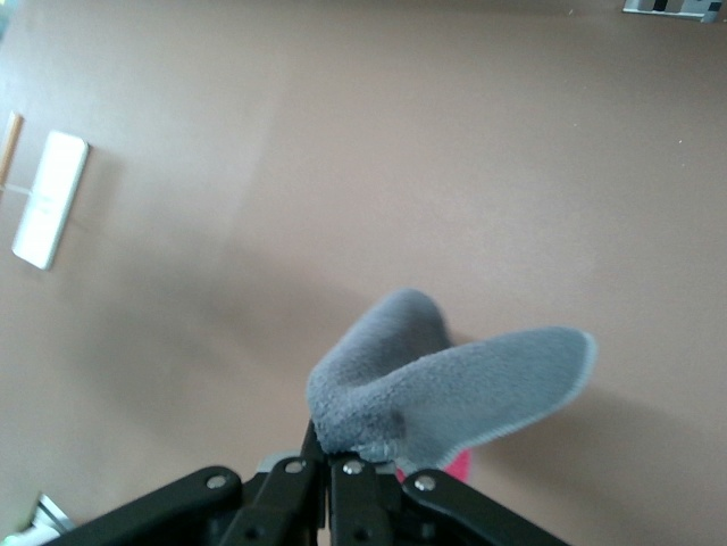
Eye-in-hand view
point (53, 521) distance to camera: 71.6cm
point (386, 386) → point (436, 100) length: 46.1cm
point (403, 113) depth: 54.5cm
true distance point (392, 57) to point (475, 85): 12.2cm
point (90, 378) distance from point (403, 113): 65.2cm
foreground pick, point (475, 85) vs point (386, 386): Point (386, 386)
